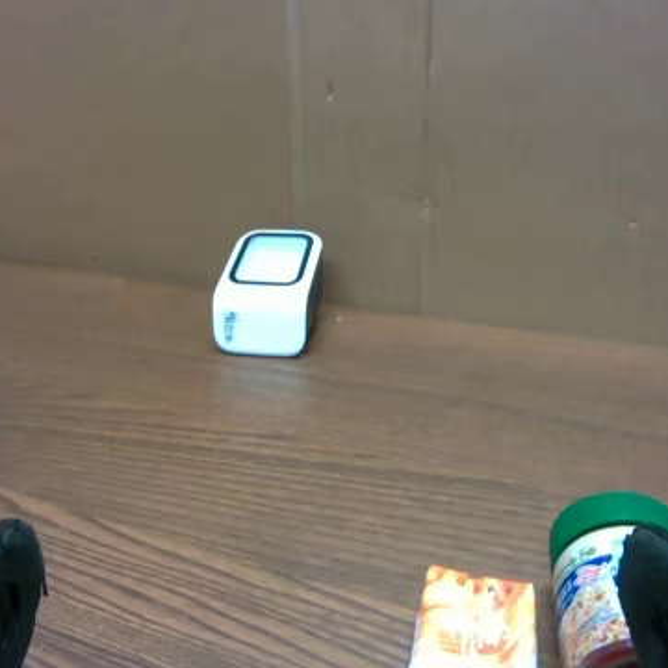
Prompt: Depth of the green lid located at (609, 509) from the viewer? Roughly is fine. Write numbers in words.
Response: Two hundred seventy-nine millimetres.

Prompt: To grab the green lid located at (609, 509), do I steer left or right?
Response: Right.

